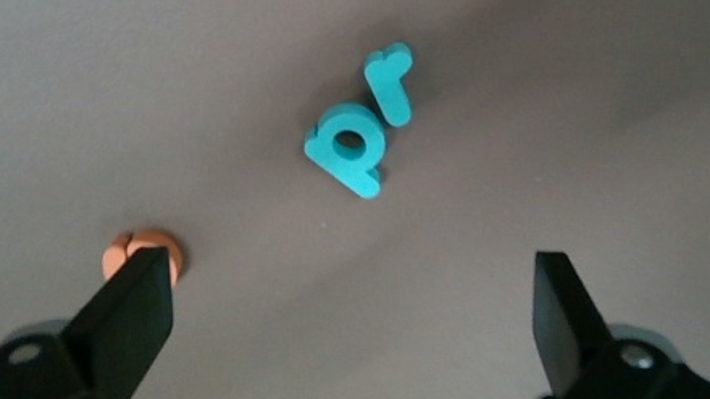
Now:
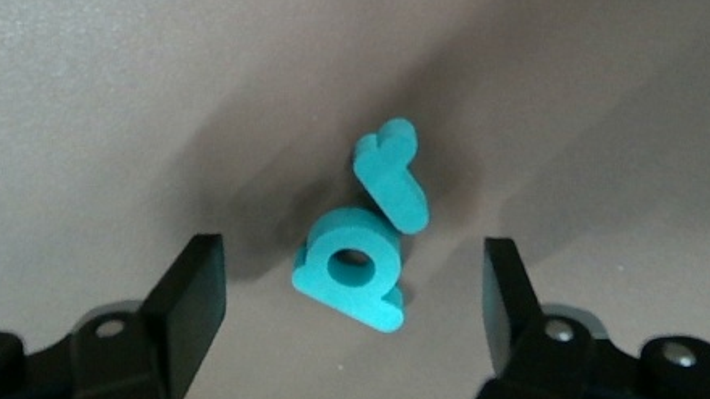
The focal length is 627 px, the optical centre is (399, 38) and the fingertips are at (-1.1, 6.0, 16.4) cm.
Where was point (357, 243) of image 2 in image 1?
[356, 127]
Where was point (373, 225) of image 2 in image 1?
[369, 116]
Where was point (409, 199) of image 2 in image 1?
[399, 100]
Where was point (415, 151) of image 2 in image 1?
[409, 67]
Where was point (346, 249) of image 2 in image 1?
[347, 130]
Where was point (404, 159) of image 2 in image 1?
[400, 71]
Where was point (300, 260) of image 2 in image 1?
[313, 134]
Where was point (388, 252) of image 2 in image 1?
[377, 137]
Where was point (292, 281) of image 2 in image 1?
[304, 149]
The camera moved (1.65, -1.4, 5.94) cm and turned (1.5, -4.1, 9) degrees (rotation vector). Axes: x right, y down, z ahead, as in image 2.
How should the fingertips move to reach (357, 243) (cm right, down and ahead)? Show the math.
Same point in image 1: (356, 127)
Lens distortion: small
Corrected for the turn = (356, 127) rotated by (-1.5, 4.1, -9) degrees = (416, 146)
Parallax in y = 146 - 243 = -97 px
Pixels from centre = 146 - 38 = 108 px
Depth = (focal length * move down - pixels from centre * move ahead) / parallax = (627 * (-1.4) - 108 * 5.94) / (-97) = (-877.8 - 641.52) / (-97) = -1519.32 / (-97) = 15.7 cm
Right of the camera = (x - centre x) * depth / focal length = (357 - 399) * 15.7 / 627 = -1.1 cm
Down from the camera = (y - centre y) * depth / focal length = (243 - 38) * 15.7 / 627 = 5.1 cm
Offset = (right, down, depth) - fingertips = (-1.1, 5.1, 15.7) - (-1.1, 6.0, 16.4) = (0.0, -0.9, -0.7) cm
Would the fingertips close on that exact spot? yes
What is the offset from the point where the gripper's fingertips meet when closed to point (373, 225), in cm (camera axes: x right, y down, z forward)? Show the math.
Same point in image 1: (369, 116)
Lens distortion: small
Corrected for the turn = (369, 116) rotated by (-1.5, 4.1, -9) degrees = (428, 133)
Parallax in y = 133 - 225 = -92 px
Pixels from centre = 133 - 38 = 95 px
Depth = (focal length * move down - pixels from centre * move ahead) / parallax = (627 * (-1.4) - 95 * 5.94) / (-92) = (-877.8 - 564.3) / (-92) = -1442.1 / (-92) = 15.7 cm
Right of the camera = (x - centre x) * depth / focal length = (373 - 399) * 15.7 / 627 = -0.7 cm
Down from the camera = (y - centre y) * depth / focal length = (225 - 38) * 15.7 / 627 = 4.7 cm
Offset = (right, down, depth) - fingertips = (-0.7, 4.7, 15.7) - (-1.1, 6.0, 16.4) = (0.4, -1.3, -0.7) cm
Would the fingertips close on that exact spot? maybe
